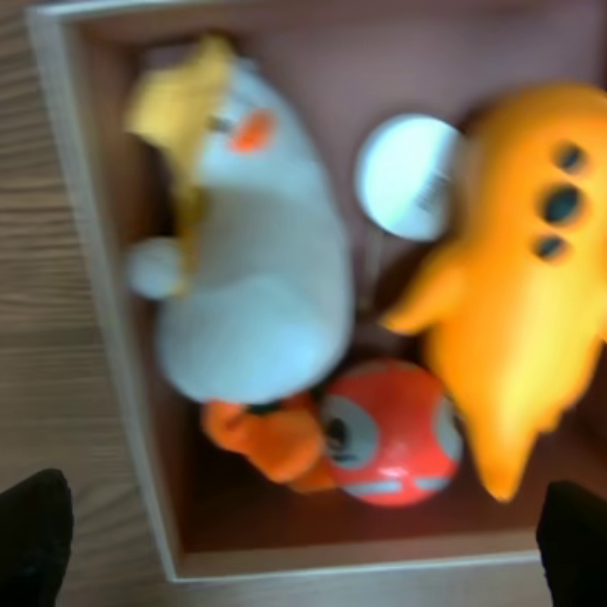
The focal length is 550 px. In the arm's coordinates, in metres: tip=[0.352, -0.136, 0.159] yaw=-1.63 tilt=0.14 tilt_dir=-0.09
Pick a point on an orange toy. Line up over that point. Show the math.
Orange toy: at (521, 295)
Going straight down, the gripper lands at: (305, 313)
Error right in the image ≈ 0.075 m
Error up in the image ≈ 0.006 m
Image right, in the arm's axes = (cos(yaw), sin(yaw)) = (cos(-1.63), sin(-1.63)) = (-0.059, -0.998)
Image up, in the arm's axes = (-sin(yaw), cos(yaw)) = (0.998, -0.059)
Move = error right × image right + error up × image up = 0.075 × (-0.059, -0.998) + 0.006 × (0.998, -0.059) = (0.002, -0.075) m
New position = tip + move = (0.352, -0.136) + (0.002, -0.075) = (0.354, -0.211) m
Distance to move = √(0.002² + (-0.075)²) = 0.075 m
Lined up before the move (within 0.02 m)? 0.075 ≥ 0.02, so no
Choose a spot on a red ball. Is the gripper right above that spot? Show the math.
Red ball: at (386, 407)
Going straight down, the gripper lands at: (305, 313)
Error right in the image ≈ 0.031 m
Error up in the image ≈ -0.037 m
Image right, in the arm's axes = (cos(yaw), sin(yaw)) = (cos(-1.63), sin(-1.63)) = (-0.059, -0.998)
Image up, in the arm's axes = (-sin(yaw), cos(yaw)) = (0.998, -0.059)
Move = error right × image right + error up × image up = 0.031 × (-0.059, -0.998) + (-0.037) × (0.998, -0.059) = (-0.039, -0.029) m
New position = tip + move = (0.352, -0.136) + (-0.039, -0.029) = (0.313, -0.165) m
Distance to move = √((-0.039)² + (-0.029)²) = 0.049 m
Lined up (within 0.02 m)? 0.049 ≥ 0.02, so no
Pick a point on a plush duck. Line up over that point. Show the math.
Plush duck: at (248, 277)
Going straight down, the gripper lands at: (305, 313)
Error right in the image ≈ -0.020 m
Error up in the image ≈ 0.012 m
Image right, in the arm's axes = (cos(yaw), sin(yaw)) = (cos(-1.63), sin(-1.63)) = (-0.059, -0.998)
Image up, in the arm's axes = (-sin(yaw), cos(yaw)) = (0.998, -0.059)
Move = error right × image right + error up × image up = -0.020 × (-0.059, -0.998) + 0.012 × (0.998, -0.059) = (0.013, 0.019) m
New position = tip + move = (0.352, -0.136) + (0.013, 0.019) = (0.365, -0.117) m
Distance to move = √(0.013² + 0.019²) = 0.023 m
Lined up before the move (within 0.02 m)? 0.023 ≥ 0.02, so no
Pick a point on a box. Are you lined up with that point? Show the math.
Box: at (365, 59)
Going straight down, the gripper lands at: (305, 313)
Error right in the image ≈ 0.024 m
Error up in the image ≈ 0.088 m
Image right, in the arm's axes = (cos(yaw), sin(yaw)) = (cos(-1.63), sin(-1.63)) = (-0.059, -0.998)
Image up, in the arm's axes = (-sin(yaw), cos(yaw)) = (0.998, -0.059)
Move = error right × image right + error up × image up = 0.024 × (-0.059, -0.998) + 0.088 × (0.998, -0.059) = (0.086, -0.029) m
New position = tip + move = (0.352, -0.136) + (0.086, -0.029) = (0.438, -0.165) m
Distance to move = √(0.086² + (-0.029)²) = 0.091 m
Lined up (within 0.02 m)? 0.091 ≥ 0.02, so no
